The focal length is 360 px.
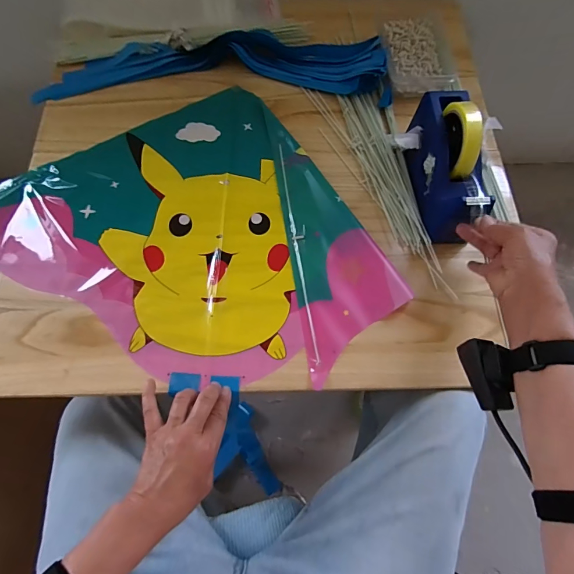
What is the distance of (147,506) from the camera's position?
0.345 meters

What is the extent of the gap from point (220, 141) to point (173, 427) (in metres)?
0.450

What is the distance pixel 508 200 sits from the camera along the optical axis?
56.8 centimetres

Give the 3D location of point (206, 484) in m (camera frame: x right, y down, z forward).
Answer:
(-0.087, 0.212, 0.383)

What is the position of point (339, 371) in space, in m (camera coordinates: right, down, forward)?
(0.068, 0.111, 0.471)

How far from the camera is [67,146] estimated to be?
0.604 metres

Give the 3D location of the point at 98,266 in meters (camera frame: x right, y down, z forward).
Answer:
(-0.276, -0.029, 0.526)

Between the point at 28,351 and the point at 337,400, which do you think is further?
the point at 337,400

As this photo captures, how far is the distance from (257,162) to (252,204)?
0.256 ft

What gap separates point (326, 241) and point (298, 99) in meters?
0.286

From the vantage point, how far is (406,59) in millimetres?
636

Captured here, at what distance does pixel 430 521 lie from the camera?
0.386 meters

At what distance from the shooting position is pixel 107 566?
0.311 meters

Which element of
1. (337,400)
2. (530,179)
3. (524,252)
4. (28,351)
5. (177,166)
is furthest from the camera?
(530,179)

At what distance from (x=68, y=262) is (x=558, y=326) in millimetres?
603

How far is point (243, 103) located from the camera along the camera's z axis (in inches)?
24.66

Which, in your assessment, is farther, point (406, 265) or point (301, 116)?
point (301, 116)

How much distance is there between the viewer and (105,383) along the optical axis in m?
0.463

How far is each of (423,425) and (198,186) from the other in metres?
0.471

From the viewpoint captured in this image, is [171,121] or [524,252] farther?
[171,121]

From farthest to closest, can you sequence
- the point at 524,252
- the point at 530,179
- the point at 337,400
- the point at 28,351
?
1. the point at 530,179
2. the point at 337,400
3. the point at 28,351
4. the point at 524,252

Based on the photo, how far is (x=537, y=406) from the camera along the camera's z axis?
0.306 meters

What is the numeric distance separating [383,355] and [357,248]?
0.156m
